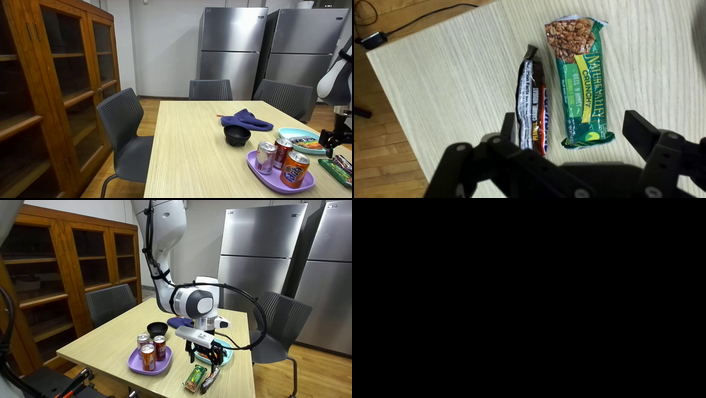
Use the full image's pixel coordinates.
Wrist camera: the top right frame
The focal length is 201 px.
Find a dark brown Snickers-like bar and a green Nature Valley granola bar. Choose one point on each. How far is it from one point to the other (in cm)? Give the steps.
Dark brown Snickers-like bar: pixel (531, 107), depth ≈ 20.2 cm
Green Nature Valley granola bar: pixel (583, 90), depth ≈ 19.2 cm
Gap across the image ≈ 5.3 cm
Depth gap = 20.2 − 19.2 = 1.0 cm
Straight-line distance = √(gap across the image² + depth gap²) = √(5.3² + 1.0²) = 5.4 cm
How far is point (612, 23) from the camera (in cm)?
19.8
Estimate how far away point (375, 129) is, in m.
1.117
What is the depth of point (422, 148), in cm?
25.1
